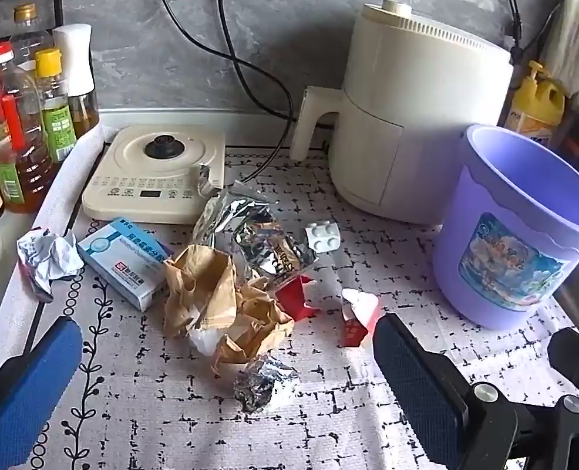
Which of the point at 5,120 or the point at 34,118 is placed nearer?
the point at 5,120

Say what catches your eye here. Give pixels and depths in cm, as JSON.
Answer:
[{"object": "empty purple bucket", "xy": [519, 240], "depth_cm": 27.7}, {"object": "small wad", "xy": [261, 384], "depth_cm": 24.4}]

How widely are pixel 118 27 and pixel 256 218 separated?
1.218 ft

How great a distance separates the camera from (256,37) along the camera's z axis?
489mm

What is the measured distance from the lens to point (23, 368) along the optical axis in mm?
69

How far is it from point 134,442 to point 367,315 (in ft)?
0.717

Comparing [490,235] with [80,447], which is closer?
[80,447]

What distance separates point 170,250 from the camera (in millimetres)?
345

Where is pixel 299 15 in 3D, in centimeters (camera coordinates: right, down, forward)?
(2.8, -32.9, 47.6)

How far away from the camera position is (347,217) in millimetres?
469

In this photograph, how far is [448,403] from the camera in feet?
0.240

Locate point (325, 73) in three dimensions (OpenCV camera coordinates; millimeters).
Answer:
(66, -261, 546)

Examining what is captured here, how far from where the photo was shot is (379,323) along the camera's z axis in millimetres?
115

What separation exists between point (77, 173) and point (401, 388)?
476 millimetres

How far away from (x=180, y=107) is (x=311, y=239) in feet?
1.054

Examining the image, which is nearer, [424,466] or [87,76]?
[424,466]

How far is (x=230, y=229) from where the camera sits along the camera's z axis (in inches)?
13.83

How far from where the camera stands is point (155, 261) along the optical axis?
32.9 cm
